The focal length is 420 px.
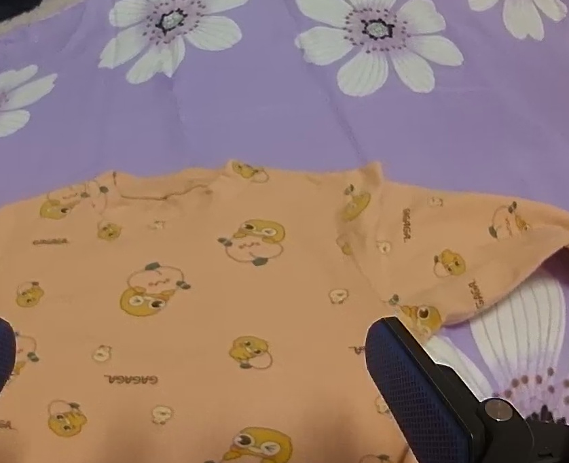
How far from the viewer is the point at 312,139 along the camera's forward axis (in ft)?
1.30

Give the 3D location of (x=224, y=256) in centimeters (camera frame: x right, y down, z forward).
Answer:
(-4.3, 1.8, 29.8)

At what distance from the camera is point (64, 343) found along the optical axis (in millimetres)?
246

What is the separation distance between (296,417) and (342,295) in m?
0.09

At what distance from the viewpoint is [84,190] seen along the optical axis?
0.35 meters

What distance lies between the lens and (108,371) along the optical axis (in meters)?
0.23

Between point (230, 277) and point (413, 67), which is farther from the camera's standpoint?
point (413, 67)

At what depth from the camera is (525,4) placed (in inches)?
21.63

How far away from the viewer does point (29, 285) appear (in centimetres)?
27.8

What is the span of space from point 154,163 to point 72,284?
0.15 m

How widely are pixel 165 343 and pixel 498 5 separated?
0.68 meters

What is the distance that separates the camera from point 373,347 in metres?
0.12

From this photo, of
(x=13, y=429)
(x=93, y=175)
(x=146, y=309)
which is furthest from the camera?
(x=93, y=175)

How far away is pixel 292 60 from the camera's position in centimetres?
48.1

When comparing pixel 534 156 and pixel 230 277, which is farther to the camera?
pixel 534 156

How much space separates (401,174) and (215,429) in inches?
10.21

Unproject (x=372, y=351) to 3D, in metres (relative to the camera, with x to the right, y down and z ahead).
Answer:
(0.026, 0.034, 0.115)

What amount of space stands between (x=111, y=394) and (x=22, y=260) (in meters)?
0.15

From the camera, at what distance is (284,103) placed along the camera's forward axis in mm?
435

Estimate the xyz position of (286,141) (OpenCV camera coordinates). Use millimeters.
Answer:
(3, -85, 395)

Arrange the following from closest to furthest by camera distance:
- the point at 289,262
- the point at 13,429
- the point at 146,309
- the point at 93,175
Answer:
1. the point at 13,429
2. the point at 146,309
3. the point at 289,262
4. the point at 93,175

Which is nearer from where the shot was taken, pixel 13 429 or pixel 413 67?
pixel 13 429

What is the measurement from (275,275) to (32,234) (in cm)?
21.1
